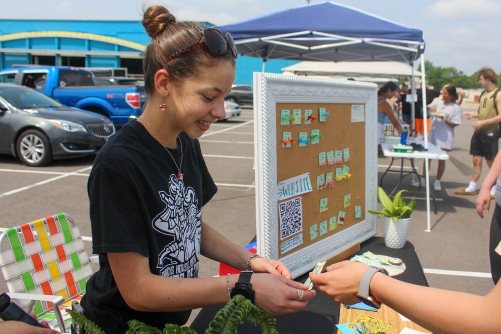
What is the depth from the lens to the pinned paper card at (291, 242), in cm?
187.6
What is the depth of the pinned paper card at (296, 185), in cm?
188.4
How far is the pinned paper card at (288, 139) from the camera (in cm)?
182.0
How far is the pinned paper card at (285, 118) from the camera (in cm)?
180.4
